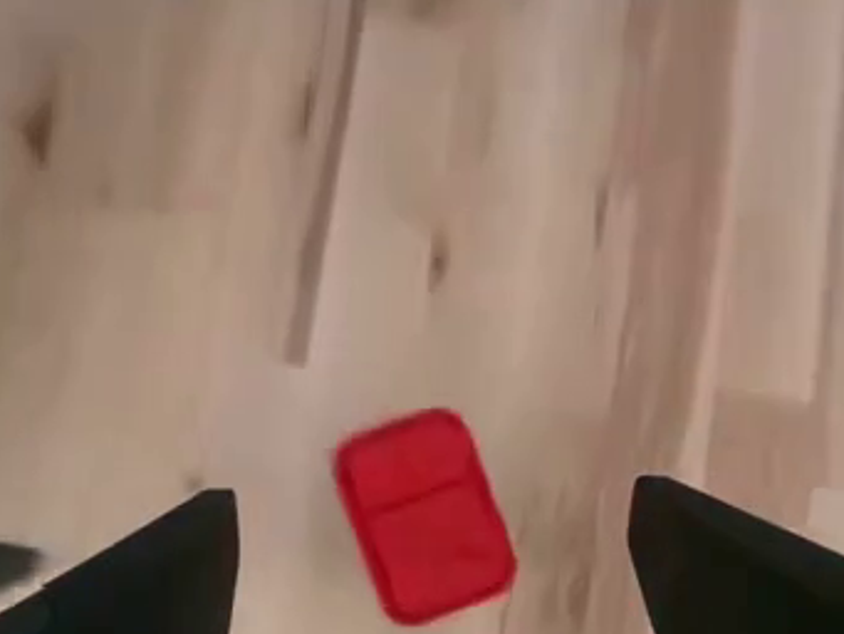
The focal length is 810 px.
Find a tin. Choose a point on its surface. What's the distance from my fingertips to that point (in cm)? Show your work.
Where the fingertips would meet: pixel (432, 527), depth ≈ 11.0 cm
Tin: pixel (424, 541), depth ≈ 26.3 cm
Forward = object depth - fingertip depth = 26.3 - 11.0 = 15.3 cm
Right of the fingertips ≈ 1.2 cm
Down from the fingertips ≈ 3.1 cm
Distance = √(forward² + right² + down²) = √(15.3² + 1.2² + 3.1²) = 15.7 cm
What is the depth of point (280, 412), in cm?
34.9
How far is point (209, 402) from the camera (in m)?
0.348
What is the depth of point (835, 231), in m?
0.362
